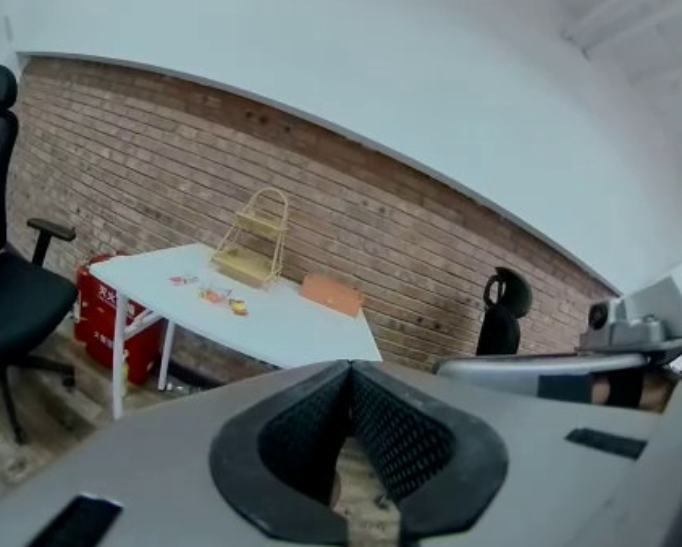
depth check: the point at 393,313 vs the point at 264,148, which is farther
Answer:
the point at 393,313
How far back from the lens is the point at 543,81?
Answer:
~82.2 centimetres
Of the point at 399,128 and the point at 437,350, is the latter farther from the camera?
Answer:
yes
